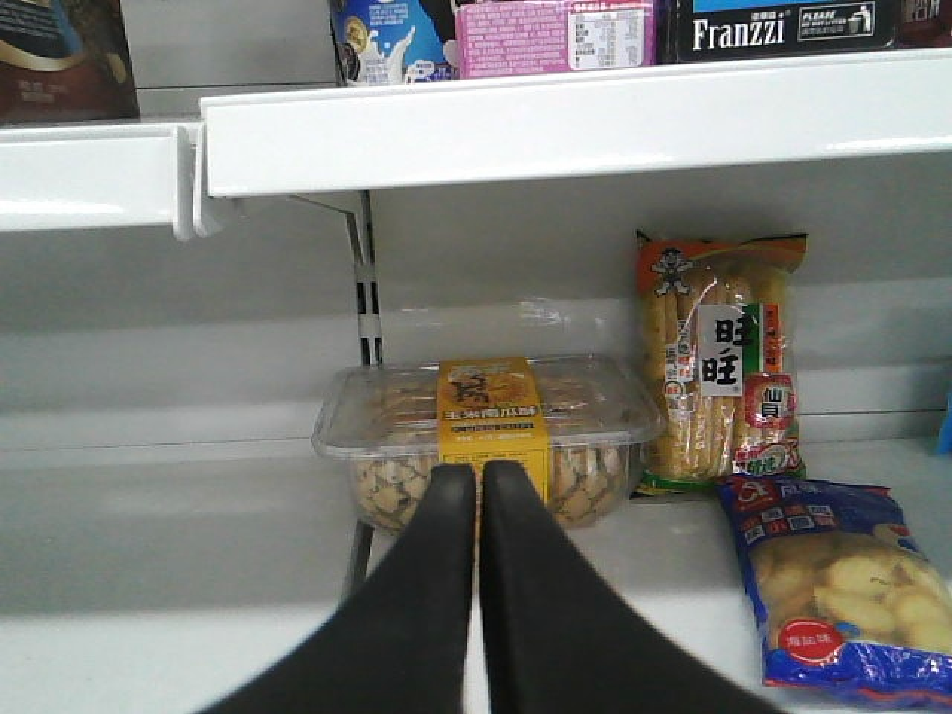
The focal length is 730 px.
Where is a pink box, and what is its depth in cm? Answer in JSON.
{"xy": [524, 36], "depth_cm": 31.6}
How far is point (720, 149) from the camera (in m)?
0.222
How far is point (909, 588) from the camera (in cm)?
40.6
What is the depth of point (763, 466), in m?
0.561
